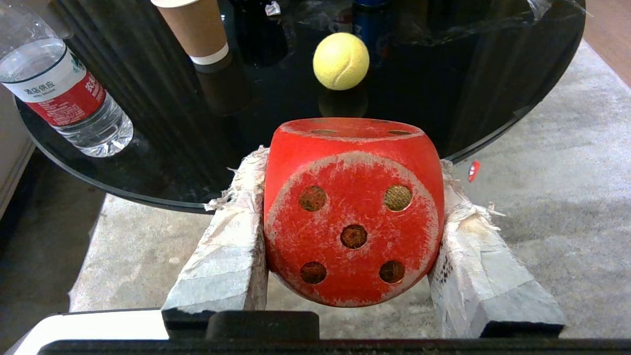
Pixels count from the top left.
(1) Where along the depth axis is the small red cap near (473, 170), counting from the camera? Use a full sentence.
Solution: From the viewpoint of this photo, the small red cap near (473, 170) is 79.1 centimeters away.
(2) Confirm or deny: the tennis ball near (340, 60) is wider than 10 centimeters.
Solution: no
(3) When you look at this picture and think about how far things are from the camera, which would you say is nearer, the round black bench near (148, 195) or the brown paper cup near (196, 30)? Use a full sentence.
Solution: Of the round black bench near (148, 195) and the brown paper cup near (196, 30), the camera is closer to the round black bench.
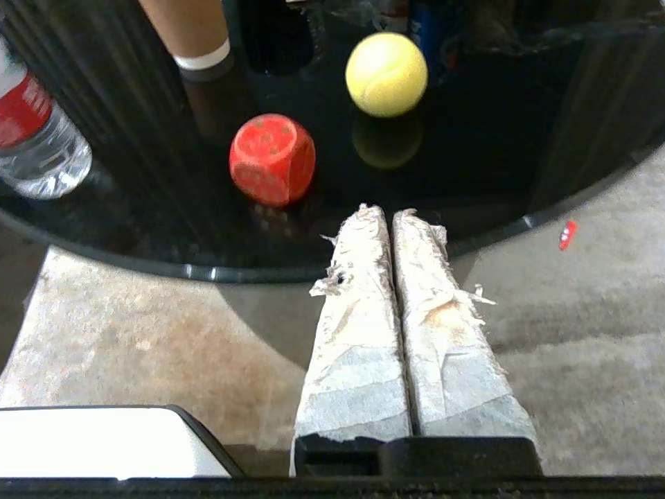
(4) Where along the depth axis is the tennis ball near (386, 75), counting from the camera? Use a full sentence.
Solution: From the viewpoint of this photo, the tennis ball near (386, 75) is 34.1 centimeters away.
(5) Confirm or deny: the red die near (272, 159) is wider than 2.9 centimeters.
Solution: yes
